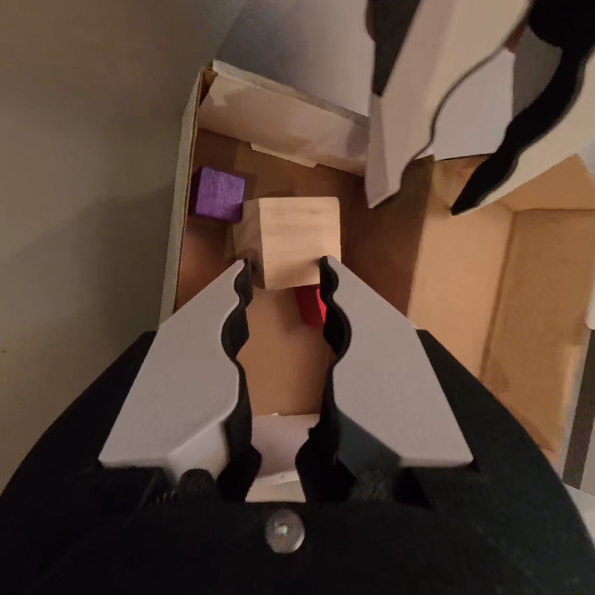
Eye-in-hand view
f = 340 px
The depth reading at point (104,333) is 15.3 cm.
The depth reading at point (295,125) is 14.2 cm.
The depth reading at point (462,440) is 6.7 cm.
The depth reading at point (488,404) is 7.5 cm.
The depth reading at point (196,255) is 16.5 cm.
